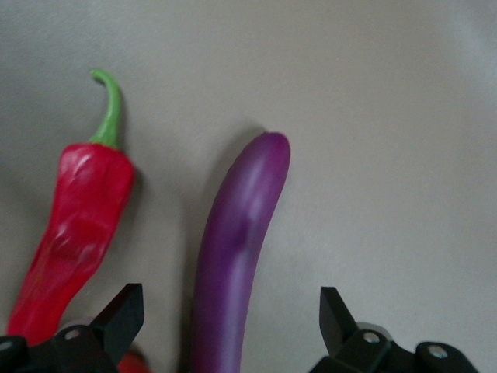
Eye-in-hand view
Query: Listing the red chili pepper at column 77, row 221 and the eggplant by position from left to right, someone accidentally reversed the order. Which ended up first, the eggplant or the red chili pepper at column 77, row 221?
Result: The eggplant.
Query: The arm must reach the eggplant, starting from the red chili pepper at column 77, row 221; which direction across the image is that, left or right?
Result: Right.
